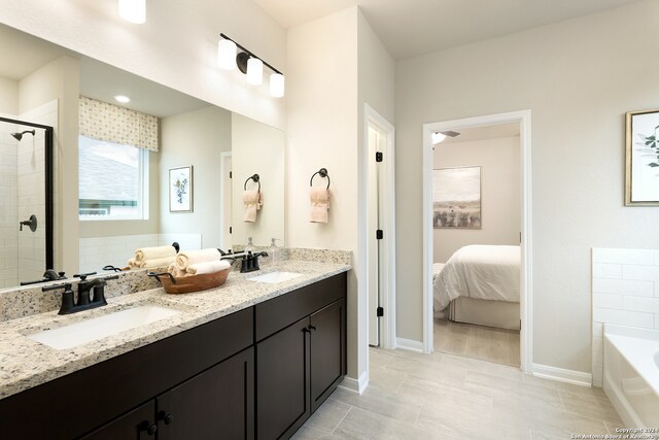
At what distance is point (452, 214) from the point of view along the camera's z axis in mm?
5965

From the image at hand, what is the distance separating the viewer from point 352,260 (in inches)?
90.4

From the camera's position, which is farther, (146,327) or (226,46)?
(226,46)

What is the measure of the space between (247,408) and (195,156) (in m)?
1.41

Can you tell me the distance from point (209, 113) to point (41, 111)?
0.82 m

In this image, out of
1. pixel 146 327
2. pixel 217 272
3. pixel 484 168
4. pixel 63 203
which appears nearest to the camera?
pixel 146 327

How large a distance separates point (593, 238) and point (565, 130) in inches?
33.3

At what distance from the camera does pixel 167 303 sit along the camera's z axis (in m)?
1.41

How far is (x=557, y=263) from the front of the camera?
8.08 ft

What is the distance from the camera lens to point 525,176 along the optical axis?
253cm

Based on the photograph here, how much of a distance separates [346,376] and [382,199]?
5.09 feet

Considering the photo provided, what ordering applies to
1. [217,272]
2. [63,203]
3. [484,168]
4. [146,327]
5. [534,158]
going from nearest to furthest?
[146,327], [63,203], [217,272], [534,158], [484,168]

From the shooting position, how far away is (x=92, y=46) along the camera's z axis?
4.50ft

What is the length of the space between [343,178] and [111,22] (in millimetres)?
1521

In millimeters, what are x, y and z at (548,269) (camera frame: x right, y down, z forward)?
(1733, 391, 2492)

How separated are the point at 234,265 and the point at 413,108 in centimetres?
216

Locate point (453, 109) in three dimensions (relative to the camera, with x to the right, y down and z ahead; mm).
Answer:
(1113, -988, 2822)

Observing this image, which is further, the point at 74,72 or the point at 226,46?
the point at 226,46

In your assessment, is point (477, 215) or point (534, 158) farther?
point (477, 215)

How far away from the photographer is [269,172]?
96.3 inches

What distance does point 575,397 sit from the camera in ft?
7.29

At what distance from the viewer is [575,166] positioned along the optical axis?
2400mm

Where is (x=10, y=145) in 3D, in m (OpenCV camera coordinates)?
(-1.21, -0.28, 1.19)
